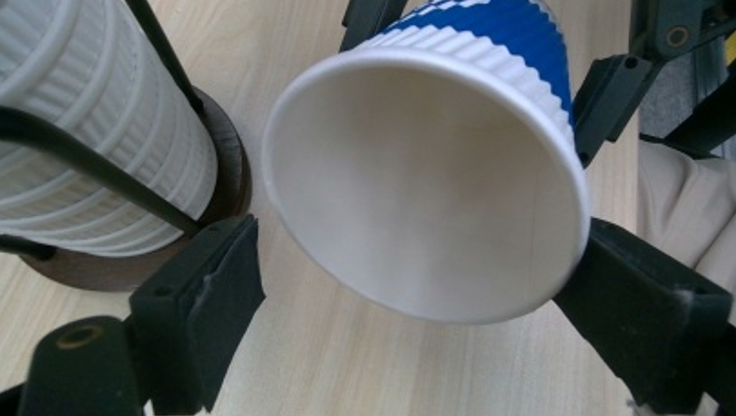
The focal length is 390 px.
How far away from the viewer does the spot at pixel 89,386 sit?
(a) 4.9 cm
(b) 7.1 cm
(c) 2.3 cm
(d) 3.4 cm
a

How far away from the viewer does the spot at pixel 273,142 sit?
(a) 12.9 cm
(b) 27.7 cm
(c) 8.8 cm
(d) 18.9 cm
c

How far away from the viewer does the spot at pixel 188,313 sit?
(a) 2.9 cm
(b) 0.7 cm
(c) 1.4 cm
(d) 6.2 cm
d

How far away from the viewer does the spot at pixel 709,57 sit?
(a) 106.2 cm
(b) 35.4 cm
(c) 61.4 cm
a

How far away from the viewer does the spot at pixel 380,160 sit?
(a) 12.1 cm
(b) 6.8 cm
a

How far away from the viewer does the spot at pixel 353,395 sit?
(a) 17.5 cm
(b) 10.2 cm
a

